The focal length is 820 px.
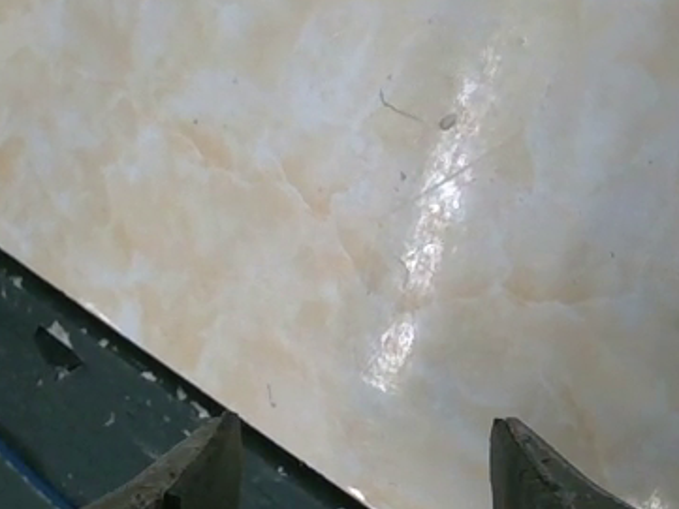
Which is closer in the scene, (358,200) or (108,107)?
(358,200)

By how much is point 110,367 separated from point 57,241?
46 millimetres

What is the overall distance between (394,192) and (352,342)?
0.124 ft

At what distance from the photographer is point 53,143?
26.7cm

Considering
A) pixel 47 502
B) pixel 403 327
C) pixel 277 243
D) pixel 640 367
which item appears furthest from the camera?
pixel 47 502

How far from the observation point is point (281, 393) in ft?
0.695

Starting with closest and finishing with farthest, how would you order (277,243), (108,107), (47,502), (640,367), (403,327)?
(640,367) < (403,327) < (277,243) < (108,107) < (47,502)

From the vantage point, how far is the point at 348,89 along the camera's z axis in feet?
0.634

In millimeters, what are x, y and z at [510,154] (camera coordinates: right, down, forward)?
(35, -20, 168)

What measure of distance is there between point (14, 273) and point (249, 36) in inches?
5.16

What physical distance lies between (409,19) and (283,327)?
81 millimetres

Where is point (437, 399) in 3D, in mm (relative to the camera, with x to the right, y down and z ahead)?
(22, 33, 182)

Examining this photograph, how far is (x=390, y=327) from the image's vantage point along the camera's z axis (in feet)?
0.620

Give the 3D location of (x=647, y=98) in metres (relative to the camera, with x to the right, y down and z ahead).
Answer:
(0.057, -0.029, 0.150)

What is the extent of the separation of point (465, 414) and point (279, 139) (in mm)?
82

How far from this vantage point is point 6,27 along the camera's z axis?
278mm

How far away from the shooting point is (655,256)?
150 mm

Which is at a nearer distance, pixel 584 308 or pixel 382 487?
pixel 584 308

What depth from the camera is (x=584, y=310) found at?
6.28 inches

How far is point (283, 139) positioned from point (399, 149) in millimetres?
35

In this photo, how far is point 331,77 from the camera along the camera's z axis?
19.6 centimetres

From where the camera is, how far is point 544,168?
16.4 cm

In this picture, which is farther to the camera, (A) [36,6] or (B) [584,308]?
(A) [36,6]
